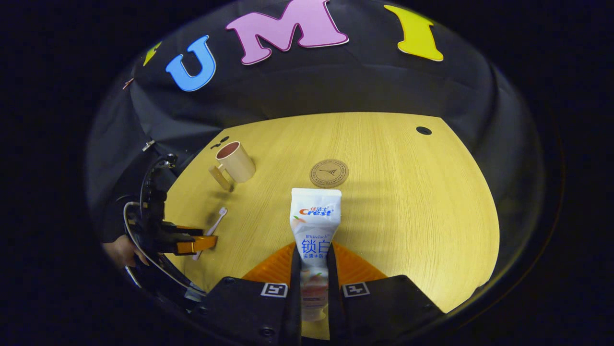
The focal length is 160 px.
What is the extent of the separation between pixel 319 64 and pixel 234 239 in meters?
0.603

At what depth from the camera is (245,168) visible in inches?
15.13

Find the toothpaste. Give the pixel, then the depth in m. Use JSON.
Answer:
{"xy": [315, 226], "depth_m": 0.124}

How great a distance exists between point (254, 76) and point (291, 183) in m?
0.480

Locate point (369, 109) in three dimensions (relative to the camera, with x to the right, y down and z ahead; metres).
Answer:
(0.231, -0.288, 0.494)

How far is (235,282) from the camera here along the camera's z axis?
0.064 meters

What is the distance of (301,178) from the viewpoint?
36.0 cm

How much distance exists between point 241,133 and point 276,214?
0.534 meters

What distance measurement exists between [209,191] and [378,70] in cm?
69.0

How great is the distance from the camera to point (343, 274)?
0.085 m

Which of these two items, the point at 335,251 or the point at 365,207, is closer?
the point at 335,251

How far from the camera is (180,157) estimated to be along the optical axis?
0.796 meters

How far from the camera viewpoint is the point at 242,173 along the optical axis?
15.15 inches

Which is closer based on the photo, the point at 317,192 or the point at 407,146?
the point at 317,192

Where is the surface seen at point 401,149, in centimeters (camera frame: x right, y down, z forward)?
(24.4, -8.1, 34.5)

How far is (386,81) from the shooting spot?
36.3cm

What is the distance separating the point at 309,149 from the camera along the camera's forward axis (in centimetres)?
43.5

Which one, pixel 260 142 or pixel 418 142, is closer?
pixel 418 142
